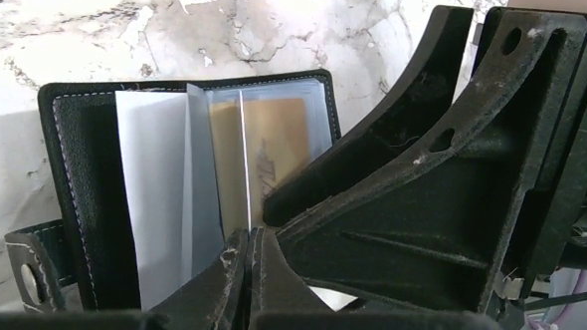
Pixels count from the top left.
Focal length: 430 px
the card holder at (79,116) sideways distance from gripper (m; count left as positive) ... 0.050
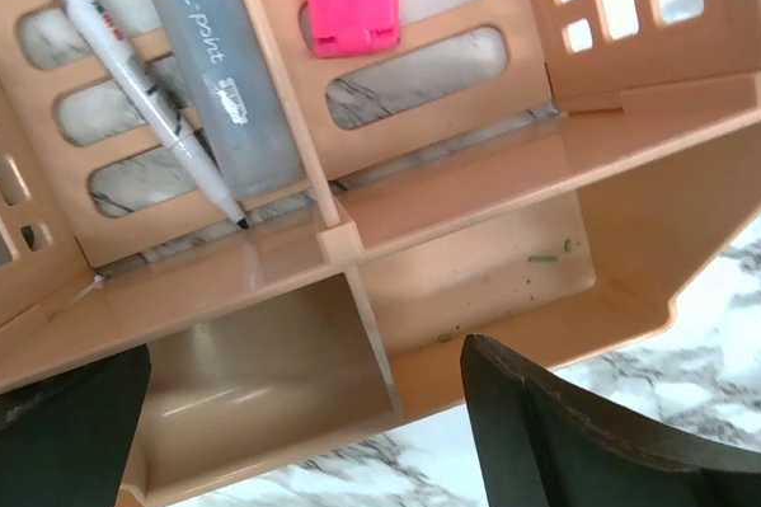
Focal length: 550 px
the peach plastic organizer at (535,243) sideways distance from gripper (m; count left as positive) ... -0.077
